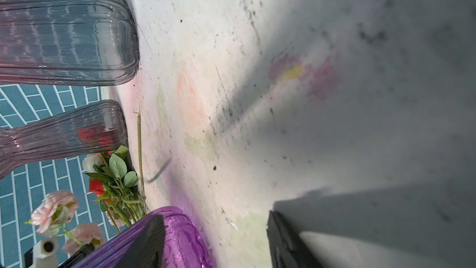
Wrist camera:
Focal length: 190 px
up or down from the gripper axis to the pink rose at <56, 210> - down
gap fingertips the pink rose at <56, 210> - 17.6 inches
